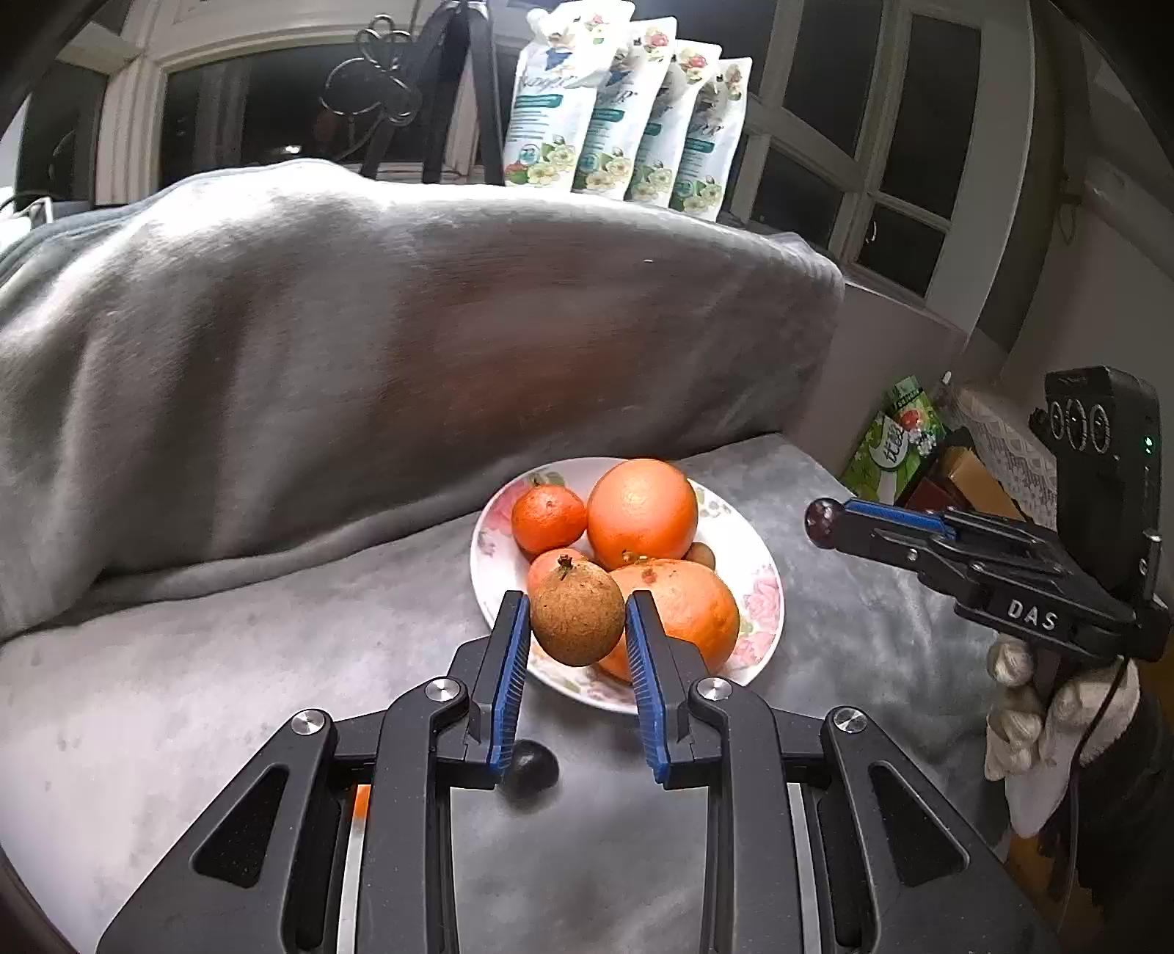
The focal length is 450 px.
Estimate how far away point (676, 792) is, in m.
0.17
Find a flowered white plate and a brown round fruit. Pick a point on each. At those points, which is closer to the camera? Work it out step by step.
Flowered white plate: at (499, 568), depth ~ 22.9 cm
Brown round fruit: at (577, 607), depth ~ 11.0 cm
Depths: 11.0 < 22.9
Closer to the camera: brown round fruit
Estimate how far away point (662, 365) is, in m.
0.30
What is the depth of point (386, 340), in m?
0.18
